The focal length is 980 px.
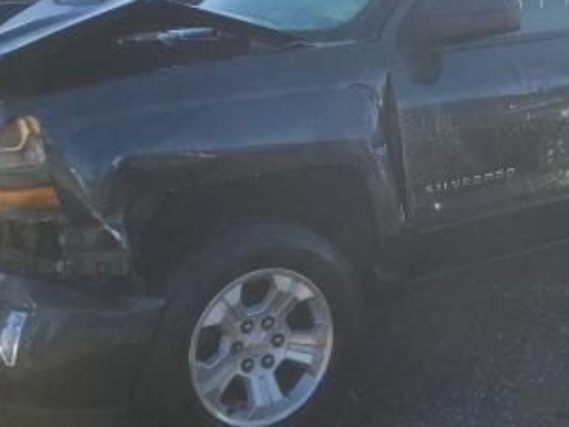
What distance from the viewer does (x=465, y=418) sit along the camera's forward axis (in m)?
3.72

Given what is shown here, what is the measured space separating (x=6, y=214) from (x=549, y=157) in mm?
2138

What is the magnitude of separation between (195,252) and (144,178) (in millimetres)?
320

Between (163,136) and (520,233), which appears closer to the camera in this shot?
(163,136)

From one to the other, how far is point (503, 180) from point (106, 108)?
1637 millimetres

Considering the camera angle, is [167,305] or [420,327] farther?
[420,327]

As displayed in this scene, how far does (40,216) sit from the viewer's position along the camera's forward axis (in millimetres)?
3126

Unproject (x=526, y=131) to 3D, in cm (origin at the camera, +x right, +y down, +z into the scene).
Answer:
(98, -33, 392)

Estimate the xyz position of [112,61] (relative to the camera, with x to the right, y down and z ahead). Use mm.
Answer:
(-544, -487, 3216)

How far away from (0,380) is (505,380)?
6.59ft

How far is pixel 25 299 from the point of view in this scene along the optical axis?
3.07 m

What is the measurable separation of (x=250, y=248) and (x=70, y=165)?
65 centimetres

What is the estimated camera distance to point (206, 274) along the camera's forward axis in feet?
10.6

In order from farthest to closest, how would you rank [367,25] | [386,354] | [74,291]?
[386,354], [367,25], [74,291]

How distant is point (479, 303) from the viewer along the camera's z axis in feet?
16.2

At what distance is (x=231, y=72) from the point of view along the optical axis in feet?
10.9

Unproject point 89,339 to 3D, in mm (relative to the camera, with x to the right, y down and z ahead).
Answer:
(-578, 376, 3053)

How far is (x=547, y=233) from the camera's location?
4147 mm

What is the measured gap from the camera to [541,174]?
158 inches

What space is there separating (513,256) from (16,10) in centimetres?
739

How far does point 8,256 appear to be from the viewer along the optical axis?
3303 millimetres

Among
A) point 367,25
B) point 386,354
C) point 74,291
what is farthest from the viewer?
point 386,354

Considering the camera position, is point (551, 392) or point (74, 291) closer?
point (74, 291)
